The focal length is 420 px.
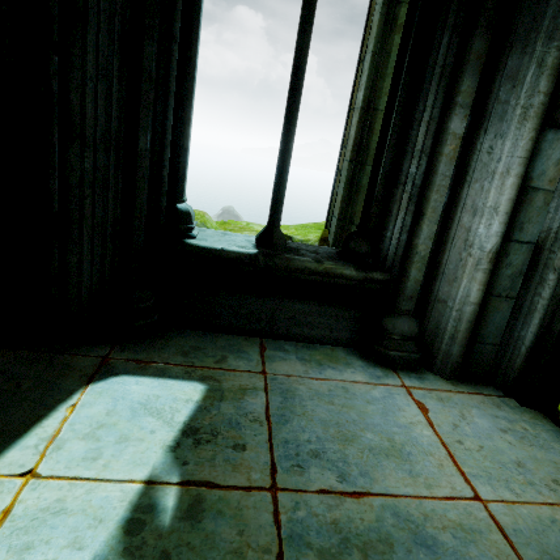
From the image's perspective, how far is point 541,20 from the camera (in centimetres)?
273

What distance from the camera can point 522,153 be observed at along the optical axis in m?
2.86

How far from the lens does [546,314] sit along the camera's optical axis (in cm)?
309

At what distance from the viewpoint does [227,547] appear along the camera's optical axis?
1.66m

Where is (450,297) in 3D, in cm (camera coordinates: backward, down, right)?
(-330, 15, 137)

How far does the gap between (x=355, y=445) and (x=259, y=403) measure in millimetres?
646

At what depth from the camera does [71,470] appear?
75.7 inches

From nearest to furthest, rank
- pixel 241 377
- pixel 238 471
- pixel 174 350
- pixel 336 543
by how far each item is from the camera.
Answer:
pixel 336 543, pixel 238 471, pixel 241 377, pixel 174 350

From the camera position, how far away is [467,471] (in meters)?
2.33

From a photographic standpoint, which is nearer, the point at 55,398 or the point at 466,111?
the point at 55,398

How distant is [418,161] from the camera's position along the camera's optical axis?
130 inches

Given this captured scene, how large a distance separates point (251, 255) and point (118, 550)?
2208 millimetres

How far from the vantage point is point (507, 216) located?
9.80ft

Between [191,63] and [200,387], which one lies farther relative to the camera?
[191,63]

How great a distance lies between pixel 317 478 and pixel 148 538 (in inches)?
33.1

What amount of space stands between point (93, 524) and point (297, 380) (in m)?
1.61

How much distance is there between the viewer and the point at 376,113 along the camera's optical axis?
22.8 ft

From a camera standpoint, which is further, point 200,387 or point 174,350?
point 174,350

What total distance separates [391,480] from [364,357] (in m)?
1.44

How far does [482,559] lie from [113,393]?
2.10 meters

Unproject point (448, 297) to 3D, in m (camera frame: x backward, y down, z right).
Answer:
(-3.32, 0.15, 1.36)

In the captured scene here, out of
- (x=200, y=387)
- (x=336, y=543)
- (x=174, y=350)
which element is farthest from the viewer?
(x=174, y=350)

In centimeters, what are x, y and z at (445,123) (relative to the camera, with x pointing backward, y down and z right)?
(-310, -115, 123)
